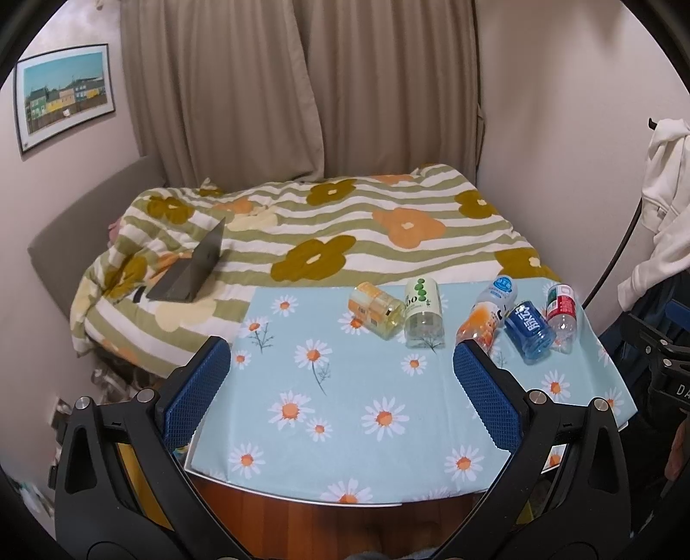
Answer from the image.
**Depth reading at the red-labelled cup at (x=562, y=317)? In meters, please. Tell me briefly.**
It's about 0.339 meters away.

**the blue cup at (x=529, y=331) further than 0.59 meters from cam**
nope

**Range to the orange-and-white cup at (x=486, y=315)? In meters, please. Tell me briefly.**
I'd say 0.372 meters.

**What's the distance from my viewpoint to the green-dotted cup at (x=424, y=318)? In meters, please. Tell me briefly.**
About 0.389 meters.

